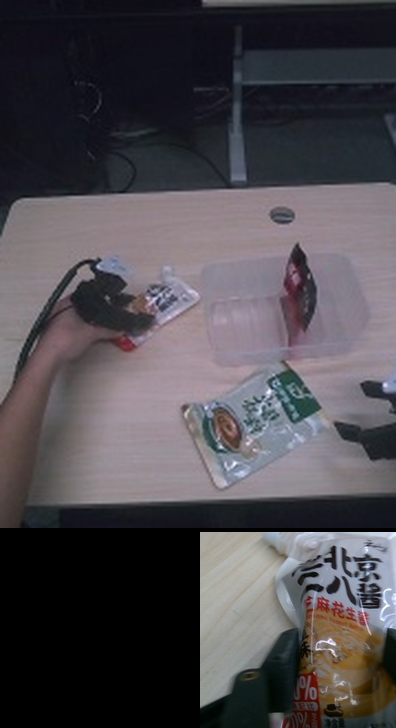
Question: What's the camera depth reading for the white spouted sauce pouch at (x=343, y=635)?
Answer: 81 mm

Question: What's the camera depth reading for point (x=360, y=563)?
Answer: 92 mm

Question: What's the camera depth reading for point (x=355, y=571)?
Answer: 91 mm

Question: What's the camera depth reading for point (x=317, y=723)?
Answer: 82 mm

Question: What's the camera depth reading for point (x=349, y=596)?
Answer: 87 mm

